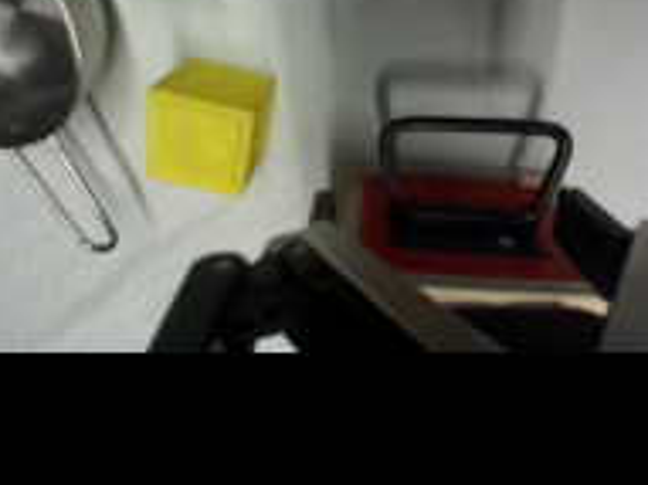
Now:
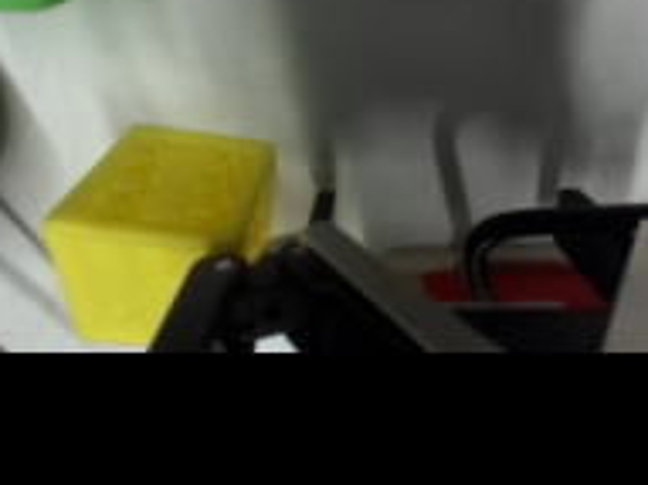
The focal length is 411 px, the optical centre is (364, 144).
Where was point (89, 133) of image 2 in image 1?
[160, 59]
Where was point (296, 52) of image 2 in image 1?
[295, 18]
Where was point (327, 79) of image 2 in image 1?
[312, 37]
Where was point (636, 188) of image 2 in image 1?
hidden
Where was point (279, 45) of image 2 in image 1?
[286, 13]
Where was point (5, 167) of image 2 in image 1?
[99, 78]
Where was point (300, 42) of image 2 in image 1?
[298, 12]
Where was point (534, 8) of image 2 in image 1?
[433, 5]
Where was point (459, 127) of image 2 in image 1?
[390, 75]
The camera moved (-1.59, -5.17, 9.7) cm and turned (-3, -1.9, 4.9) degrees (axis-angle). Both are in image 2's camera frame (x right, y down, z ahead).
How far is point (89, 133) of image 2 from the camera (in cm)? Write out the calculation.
In image 1: (160, 59)
Lens distortion: small
With the camera's turn undone = (160, 59) rotated by (3, 1.9, -4.9) degrees = (167, 55)
Parallax in x = 167 - 89 = 78 px
Pixels from centre = 167 - 364 = -197 px
Depth = (focal length · move right - pixels from centre · move ahead) / parallax = (411 · (-1.59) - (-197) · 9.7) / 78 = (-653.49 - (-1910.9)) / 78 = 1257.41 / 78 = 16.1 cm
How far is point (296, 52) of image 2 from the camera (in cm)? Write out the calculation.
In image 1: (295, 18)
Lens distortion: small
With the camera's turn undone = (295, 18) rotated by (3, 1.9, -4.9) degrees = (296, 1)
Parallax in y = 1 - 52 = -51 px
Pixels from centre = 1 - 144 = -143 px
Depth = (focal length · move down - pixels from centre · move ahead) / parallax = (411 · (-5.17) - (-143) · 9.7) / (-51) = (-2124.87 - (-1387.1)) / (-51) = -737.77 / (-51) = 14.5 cm
